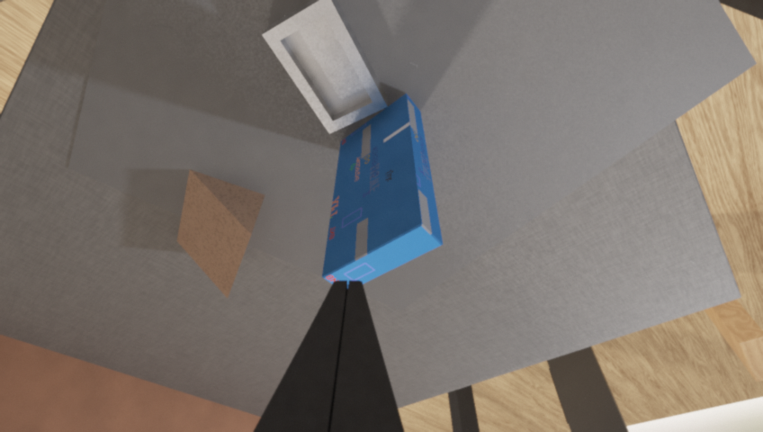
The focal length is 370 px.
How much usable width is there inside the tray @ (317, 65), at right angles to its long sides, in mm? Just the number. 35
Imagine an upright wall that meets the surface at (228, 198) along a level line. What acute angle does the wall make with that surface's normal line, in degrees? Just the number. 90
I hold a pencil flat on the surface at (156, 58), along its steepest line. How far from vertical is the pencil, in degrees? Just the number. 90
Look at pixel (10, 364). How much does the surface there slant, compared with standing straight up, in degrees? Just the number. 0
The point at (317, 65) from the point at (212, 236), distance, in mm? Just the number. 199
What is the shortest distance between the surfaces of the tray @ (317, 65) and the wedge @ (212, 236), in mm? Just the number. 107
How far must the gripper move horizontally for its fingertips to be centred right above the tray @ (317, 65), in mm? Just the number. 25
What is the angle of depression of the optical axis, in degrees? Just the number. 47
